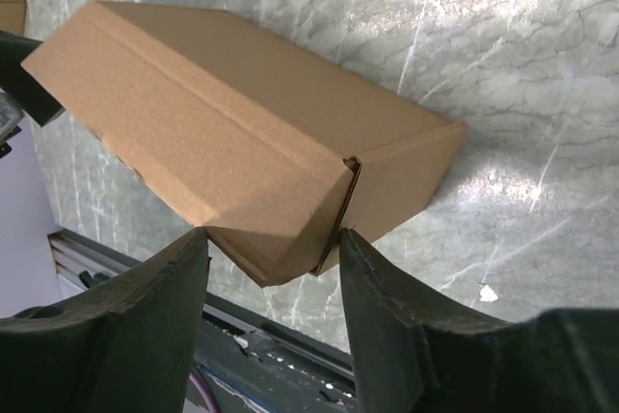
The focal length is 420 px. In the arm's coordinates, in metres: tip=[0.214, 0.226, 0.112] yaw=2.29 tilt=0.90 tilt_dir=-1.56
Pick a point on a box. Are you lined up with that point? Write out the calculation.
Box: pixel (276, 149)
Going straight down, the gripper lands at: (273, 238)
Gap right in the image ~ -0.002 m
Gap up in the image ~ 0.032 m
Image right, in the arm's axes = (cos(yaw), sin(yaw)) = (cos(2.29), sin(2.29)) = (-0.659, 0.752)
Image up, in the arm's axes = (-sin(yaw), cos(yaw)) = (-0.752, -0.659)
Move = gap right * image right + gap up * image up = -0.002 * (-0.659, 0.752) + 0.032 * (-0.752, -0.659) = (-0.023, -0.023) m
Goal = tip + move = (0.214, 0.226) + (-0.023, -0.023) = (0.191, 0.203) m
Distance to move = sqrt((-0.023)**2 + (-0.023)**2) = 0.033 m
Lined up (within 0.02 m)? 0.033 >= 0.02, so no
